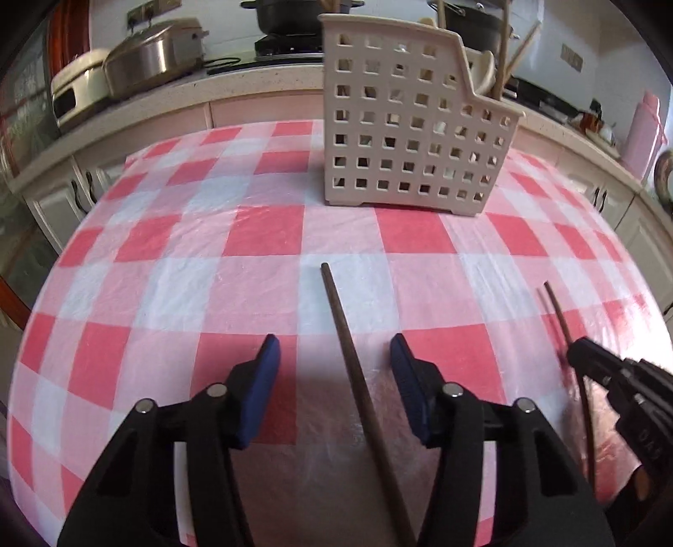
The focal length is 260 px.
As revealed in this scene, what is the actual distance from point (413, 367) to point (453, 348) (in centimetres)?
5.7

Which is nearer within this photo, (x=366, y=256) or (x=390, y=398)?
(x=390, y=398)

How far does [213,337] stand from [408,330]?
109mm

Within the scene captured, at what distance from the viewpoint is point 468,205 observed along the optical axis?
0.20m

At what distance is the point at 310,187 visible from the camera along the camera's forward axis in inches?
8.88

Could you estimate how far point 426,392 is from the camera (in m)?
0.07

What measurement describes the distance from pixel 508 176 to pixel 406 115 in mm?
241

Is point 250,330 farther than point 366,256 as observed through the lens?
No

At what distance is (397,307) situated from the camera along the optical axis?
0.15 metres

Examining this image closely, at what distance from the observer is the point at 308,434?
0.337 ft

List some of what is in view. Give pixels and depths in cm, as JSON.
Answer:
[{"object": "checked table", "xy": [168, 274], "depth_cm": 15.8}]

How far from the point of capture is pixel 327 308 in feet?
0.48

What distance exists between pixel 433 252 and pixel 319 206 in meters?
0.10

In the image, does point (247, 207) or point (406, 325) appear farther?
point (247, 207)

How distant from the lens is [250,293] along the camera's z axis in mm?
151

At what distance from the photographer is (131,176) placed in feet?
0.88

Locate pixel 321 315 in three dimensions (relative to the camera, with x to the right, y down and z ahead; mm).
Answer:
(-8, 21, 143)

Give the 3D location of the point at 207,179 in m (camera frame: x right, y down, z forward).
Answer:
(-0.137, -0.103, 0.239)
